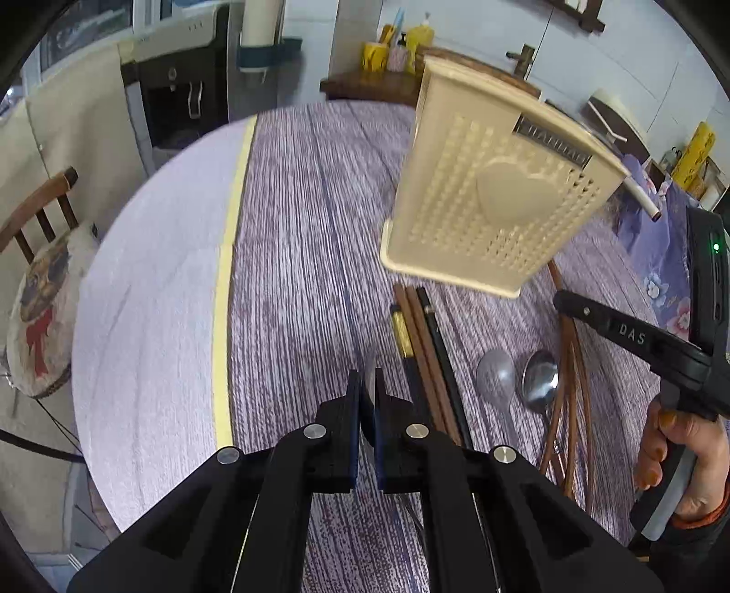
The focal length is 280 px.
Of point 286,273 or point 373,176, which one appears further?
point 373,176

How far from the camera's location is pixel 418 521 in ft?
0.418

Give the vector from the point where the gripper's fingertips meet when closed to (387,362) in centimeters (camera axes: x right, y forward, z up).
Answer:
(1.4, 4.9, -0.2)

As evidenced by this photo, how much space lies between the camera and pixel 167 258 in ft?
0.631

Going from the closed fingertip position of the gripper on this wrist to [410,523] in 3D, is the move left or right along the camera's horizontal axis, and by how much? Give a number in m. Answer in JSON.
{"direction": "right", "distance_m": 0.026}

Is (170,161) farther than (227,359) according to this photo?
Yes

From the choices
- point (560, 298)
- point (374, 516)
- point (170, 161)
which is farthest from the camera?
point (170, 161)

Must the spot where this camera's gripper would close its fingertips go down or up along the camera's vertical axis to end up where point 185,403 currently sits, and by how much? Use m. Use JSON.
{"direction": "down", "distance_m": 0.026}

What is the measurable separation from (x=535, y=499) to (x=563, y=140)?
161 mm

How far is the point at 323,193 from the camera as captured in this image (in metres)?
0.261

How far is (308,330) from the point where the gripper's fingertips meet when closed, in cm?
6.7

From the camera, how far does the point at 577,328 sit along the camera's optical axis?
0.742 ft

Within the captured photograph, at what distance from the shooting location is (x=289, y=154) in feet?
0.964

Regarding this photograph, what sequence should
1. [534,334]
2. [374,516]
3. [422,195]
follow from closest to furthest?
[374,516], [422,195], [534,334]

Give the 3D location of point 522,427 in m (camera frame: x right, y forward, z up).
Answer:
(0.113, 0.167, -0.088)

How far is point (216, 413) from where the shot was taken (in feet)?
0.468

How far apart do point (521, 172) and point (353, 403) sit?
0.482ft

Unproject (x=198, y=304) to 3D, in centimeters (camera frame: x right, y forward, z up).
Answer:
(-12.1, 17.7, 0.1)

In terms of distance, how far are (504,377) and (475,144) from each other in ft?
0.491

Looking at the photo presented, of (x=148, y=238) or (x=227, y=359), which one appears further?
(x=148, y=238)

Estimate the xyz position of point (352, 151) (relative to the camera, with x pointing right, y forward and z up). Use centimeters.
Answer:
(-1.7, 31.3, 19.5)

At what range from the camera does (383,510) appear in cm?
13.0

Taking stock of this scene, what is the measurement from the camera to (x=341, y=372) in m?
0.171

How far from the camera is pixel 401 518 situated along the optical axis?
128mm

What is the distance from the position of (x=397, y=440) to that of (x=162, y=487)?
0.154 metres

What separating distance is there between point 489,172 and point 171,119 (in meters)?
0.840

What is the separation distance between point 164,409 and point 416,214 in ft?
0.682
